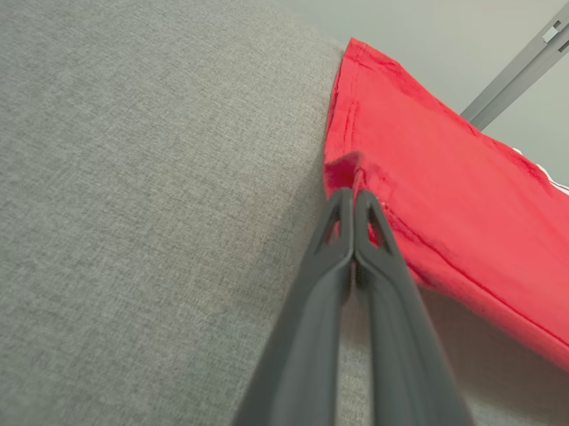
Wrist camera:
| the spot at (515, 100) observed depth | 23.2 inches |
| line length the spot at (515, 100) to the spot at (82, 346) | 28.5 inches |
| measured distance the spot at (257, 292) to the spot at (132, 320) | 1.8 inches |
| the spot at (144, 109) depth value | 6.9 inches |
